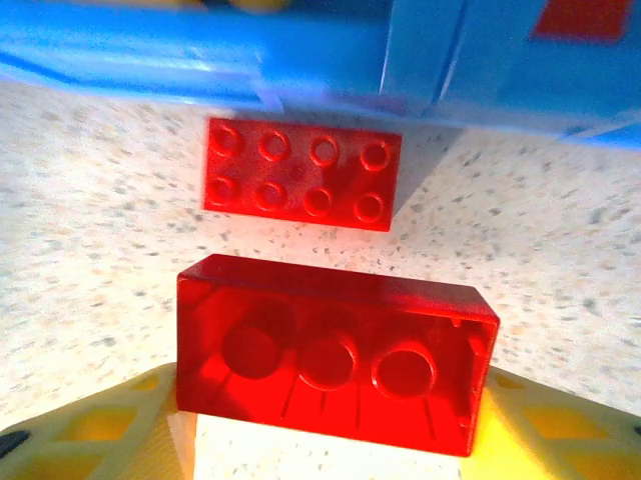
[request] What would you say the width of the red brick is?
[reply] Approx. 3.5 centimetres
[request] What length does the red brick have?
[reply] Approx. 6.3 centimetres
